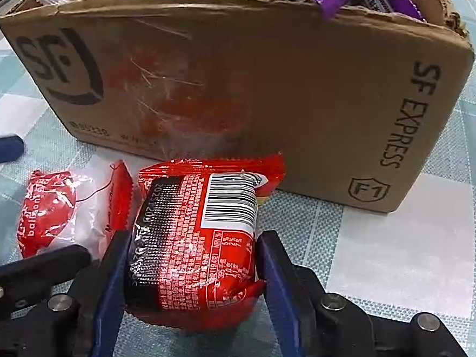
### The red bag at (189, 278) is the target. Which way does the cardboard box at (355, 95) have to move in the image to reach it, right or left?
left

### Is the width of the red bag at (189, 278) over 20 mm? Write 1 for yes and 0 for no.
1

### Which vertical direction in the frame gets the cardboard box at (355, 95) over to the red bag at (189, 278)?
down

